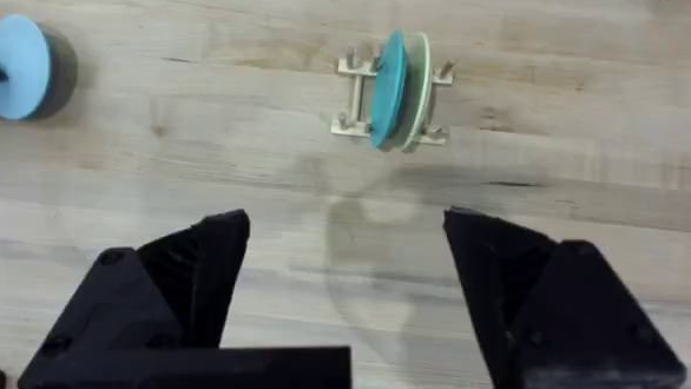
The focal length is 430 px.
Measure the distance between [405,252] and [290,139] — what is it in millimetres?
182

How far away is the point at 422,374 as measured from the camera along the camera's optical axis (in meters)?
0.487

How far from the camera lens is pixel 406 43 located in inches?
19.18

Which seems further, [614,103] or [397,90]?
[614,103]

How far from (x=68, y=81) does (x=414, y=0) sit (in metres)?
0.409

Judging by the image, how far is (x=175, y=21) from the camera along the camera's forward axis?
49.4 centimetres

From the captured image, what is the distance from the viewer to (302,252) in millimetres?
490

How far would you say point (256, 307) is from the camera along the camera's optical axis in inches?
19.35

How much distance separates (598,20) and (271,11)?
14.53 inches

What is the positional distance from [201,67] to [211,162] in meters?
0.109

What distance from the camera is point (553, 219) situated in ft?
1.586

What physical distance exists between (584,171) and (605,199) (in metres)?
0.039

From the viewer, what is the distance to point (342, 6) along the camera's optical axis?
1.605 ft

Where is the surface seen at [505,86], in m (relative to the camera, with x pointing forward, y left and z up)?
(0.485, -0.180, 0.122)

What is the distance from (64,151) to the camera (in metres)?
0.497

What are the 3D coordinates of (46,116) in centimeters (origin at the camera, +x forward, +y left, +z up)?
(49.7, 34.7, 9.1)

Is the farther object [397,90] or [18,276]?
[18,276]

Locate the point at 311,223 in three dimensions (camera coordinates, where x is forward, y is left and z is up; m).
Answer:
(0.490, 0.038, -0.033)

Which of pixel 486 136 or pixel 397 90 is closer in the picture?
pixel 397 90

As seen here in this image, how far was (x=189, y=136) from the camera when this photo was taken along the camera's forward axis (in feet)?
1.618

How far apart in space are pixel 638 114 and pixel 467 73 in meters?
0.196
